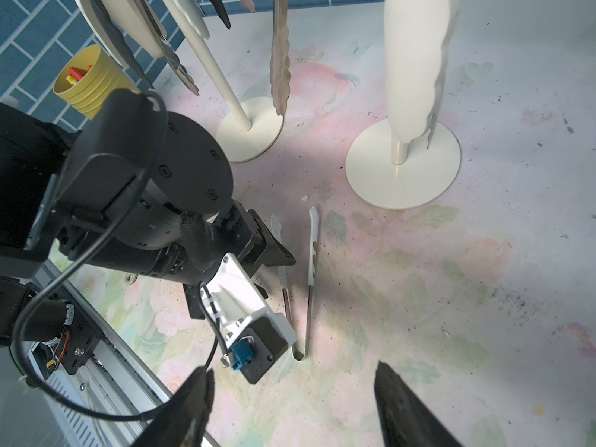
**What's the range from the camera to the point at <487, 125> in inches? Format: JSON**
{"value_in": 13.3}

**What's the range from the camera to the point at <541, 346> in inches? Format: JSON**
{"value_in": 9.4}

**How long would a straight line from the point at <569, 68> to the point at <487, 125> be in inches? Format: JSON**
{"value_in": 4.5}

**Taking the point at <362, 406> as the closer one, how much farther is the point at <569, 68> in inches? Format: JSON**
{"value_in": 3.1}

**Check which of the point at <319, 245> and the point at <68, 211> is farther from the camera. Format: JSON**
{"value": "point at <319, 245>"}

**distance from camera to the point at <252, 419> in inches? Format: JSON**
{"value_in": 11.1}

